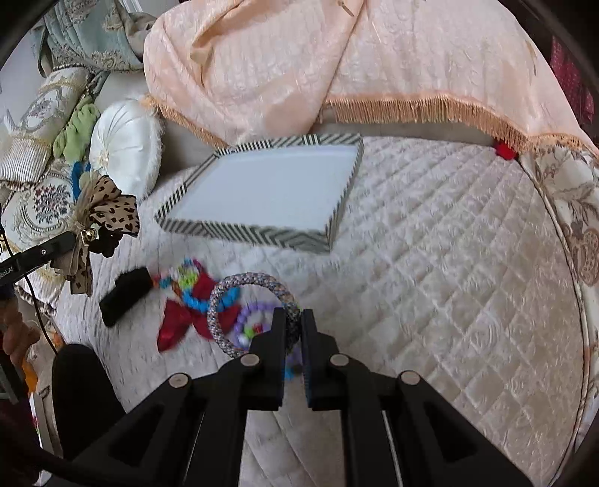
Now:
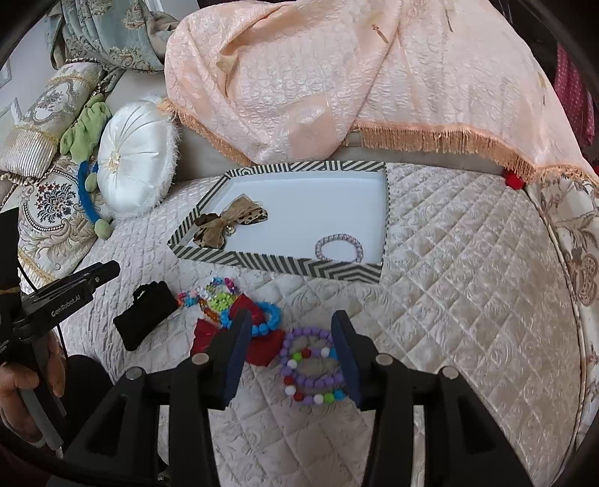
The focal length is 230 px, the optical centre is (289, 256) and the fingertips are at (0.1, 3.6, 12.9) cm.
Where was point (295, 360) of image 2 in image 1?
[246, 335]
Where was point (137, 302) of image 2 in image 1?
[117, 285]
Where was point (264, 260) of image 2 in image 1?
[229, 230]
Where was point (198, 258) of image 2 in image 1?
[177, 230]
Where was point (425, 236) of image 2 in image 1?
[397, 205]
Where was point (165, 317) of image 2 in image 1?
[140, 297]
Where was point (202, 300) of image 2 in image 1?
[174, 281]
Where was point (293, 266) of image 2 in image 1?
[255, 236]
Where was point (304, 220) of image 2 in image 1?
[274, 194]
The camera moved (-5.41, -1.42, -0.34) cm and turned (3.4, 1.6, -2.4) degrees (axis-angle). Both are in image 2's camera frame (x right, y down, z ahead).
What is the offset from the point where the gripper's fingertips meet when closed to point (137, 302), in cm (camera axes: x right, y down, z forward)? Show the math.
Match in image 1: (117, 285)
Lens distortion: too large to triangulate
Depth ≈ 27.3 cm
Right of the camera ≈ -21.9 cm
Down from the camera ≈ 6.6 cm
From the fingertips = (right, down, depth) - fingertips = (-21.9, 6.6, 27.3) - (0.1, 3.6, 12.9) = (-22.0, 3.0, 14.4) cm
Between the fingers? no
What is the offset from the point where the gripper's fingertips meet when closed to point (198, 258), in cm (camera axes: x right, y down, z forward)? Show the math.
Match in image 1: (177, 230)
Lens distortion: too large to triangulate
Depth ≈ 34.1 cm
Right of the camera ≈ -14.2 cm
Down from the camera ≈ 0.3 cm
From the fingertips = (right, down, depth) - fingertips = (-14.2, 0.3, 34.1) - (0.1, 3.6, 12.9) = (-14.3, -3.3, 21.2) cm
Between the fingers? no
